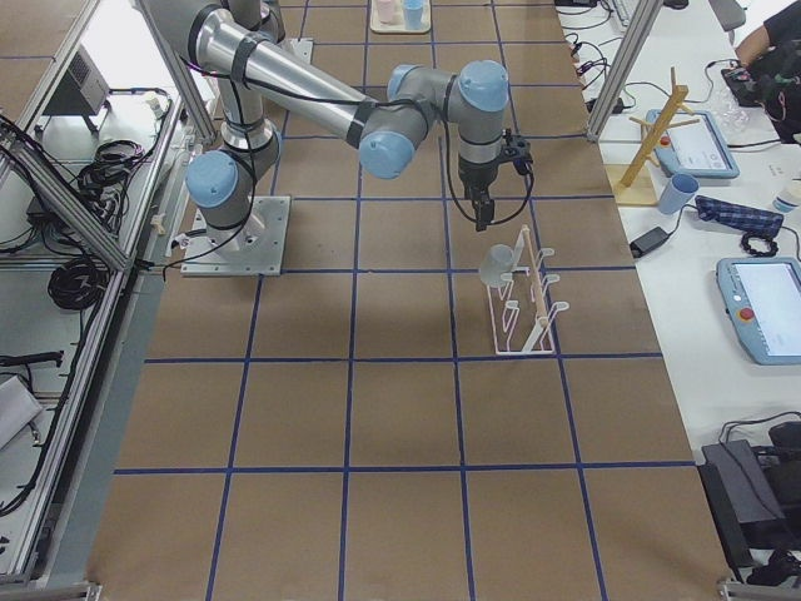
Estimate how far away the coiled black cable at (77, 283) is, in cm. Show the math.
Actual span ≈ 21.3 cm
Opposite edges: (67, 307), (87, 259)
Span in the image = √((87 − 67)² + (307 − 259)²) = 52 px
Focal length ≈ 460 px
Distance from the camera = focal length × actual span ÷ span in the image = 460 × 21.3 ÷ 52 = 188.4 cm
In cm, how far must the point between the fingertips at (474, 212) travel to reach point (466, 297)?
24.7
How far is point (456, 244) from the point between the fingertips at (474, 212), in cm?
24.8
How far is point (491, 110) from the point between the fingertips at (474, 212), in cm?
28.2
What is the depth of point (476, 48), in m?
1.633
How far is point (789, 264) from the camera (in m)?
1.228
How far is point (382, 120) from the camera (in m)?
0.686
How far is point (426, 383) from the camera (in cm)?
103.3
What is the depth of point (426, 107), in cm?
71.7
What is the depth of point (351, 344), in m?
1.081
